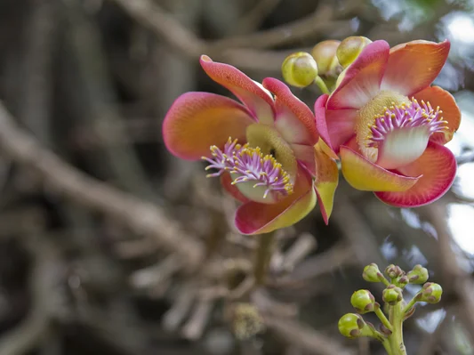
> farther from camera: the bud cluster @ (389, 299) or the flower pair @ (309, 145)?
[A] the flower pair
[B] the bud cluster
A
